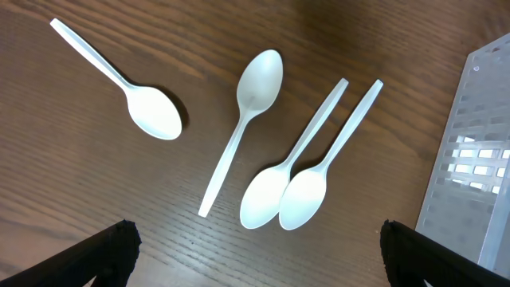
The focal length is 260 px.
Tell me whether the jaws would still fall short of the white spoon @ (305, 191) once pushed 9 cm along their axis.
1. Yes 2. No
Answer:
1
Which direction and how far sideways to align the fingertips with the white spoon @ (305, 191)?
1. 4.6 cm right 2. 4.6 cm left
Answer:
1
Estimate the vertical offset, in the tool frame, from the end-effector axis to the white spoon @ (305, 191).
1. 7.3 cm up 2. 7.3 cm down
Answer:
2
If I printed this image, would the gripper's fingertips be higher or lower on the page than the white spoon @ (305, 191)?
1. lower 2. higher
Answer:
1
